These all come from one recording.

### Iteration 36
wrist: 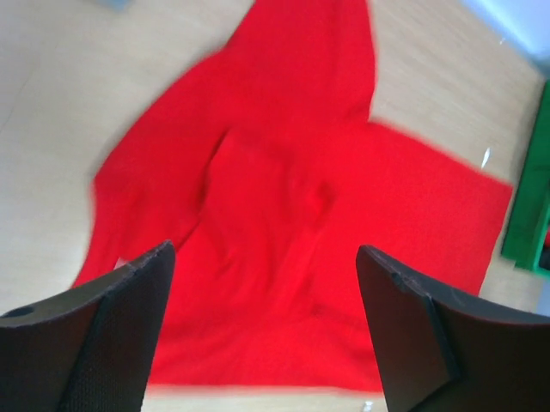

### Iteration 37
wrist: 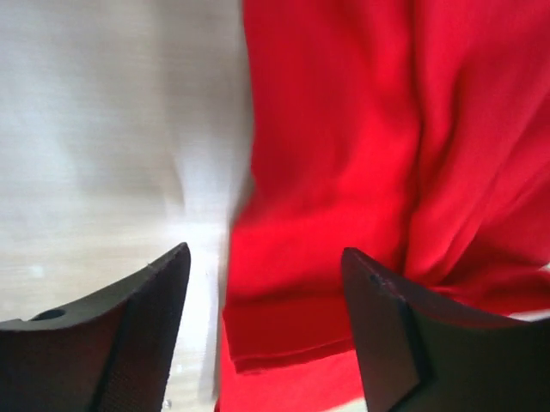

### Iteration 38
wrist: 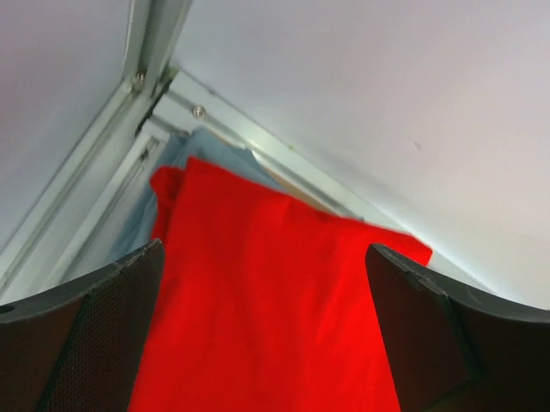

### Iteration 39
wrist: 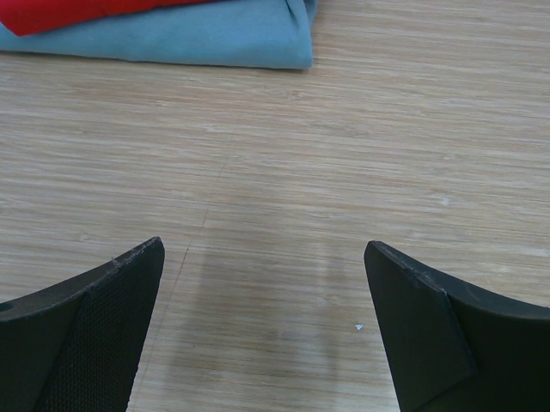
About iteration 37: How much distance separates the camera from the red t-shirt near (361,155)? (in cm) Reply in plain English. Along the camera's viewing axis, the red t-shirt near (361,155) is 15.6 cm out.
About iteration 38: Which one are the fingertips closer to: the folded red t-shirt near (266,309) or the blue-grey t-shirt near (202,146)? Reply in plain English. When the folded red t-shirt near (266,309) and the blue-grey t-shirt near (202,146) are compared by distance to the fingertips, the closer is the folded red t-shirt.
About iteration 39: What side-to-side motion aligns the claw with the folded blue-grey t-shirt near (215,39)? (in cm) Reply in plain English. Centering the tool tip on the folded blue-grey t-shirt near (215,39) calls for a sideways translation of 3.7 cm left.
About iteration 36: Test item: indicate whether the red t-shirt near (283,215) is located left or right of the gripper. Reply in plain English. Measured against the claw, the red t-shirt near (283,215) lies right.
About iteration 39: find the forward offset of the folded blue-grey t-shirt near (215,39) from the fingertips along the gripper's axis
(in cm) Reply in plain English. The forward offset of the folded blue-grey t-shirt near (215,39) from the gripper's fingertips along the gripper's axis is 15.6 cm.
